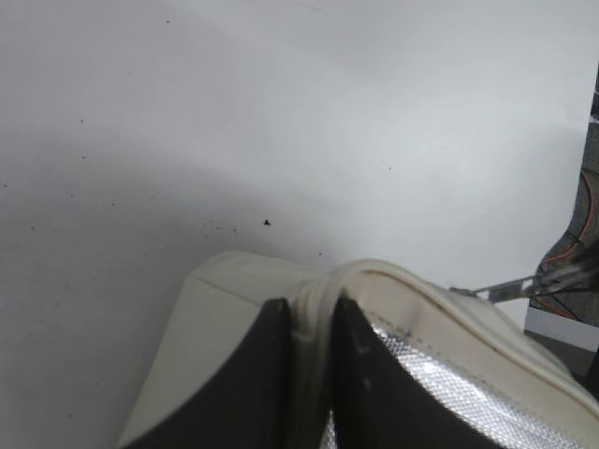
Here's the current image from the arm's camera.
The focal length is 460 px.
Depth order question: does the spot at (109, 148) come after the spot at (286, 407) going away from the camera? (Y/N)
Y
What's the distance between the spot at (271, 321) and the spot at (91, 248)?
It's about 6.7 inches.
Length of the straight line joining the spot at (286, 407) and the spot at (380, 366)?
roughly 1.2 inches
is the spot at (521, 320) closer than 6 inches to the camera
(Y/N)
N
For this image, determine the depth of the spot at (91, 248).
Depth: 9.4 inches.
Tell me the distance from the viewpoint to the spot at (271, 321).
Depth: 4.0 inches.
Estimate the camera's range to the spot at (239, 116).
Looks like 10.8 inches.
